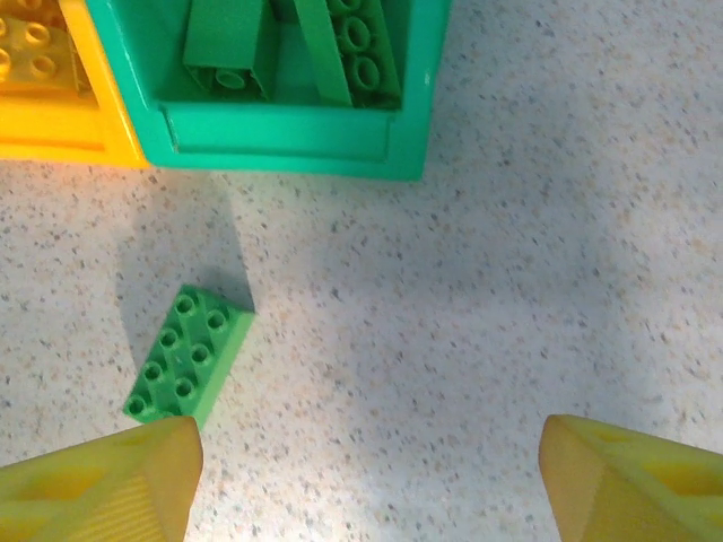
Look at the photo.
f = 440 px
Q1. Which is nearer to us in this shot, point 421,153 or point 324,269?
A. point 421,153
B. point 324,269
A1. A. point 421,153

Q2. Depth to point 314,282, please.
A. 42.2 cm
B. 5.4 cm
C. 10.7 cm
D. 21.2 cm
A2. D. 21.2 cm

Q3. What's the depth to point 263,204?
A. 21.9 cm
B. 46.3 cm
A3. A. 21.9 cm

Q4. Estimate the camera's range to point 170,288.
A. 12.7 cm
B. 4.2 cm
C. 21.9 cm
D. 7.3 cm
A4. C. 21.9 cm

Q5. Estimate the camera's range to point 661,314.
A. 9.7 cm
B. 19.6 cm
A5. B. 19.6 cm

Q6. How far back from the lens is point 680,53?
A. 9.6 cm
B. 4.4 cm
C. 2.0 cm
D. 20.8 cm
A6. D. 20.8 cm

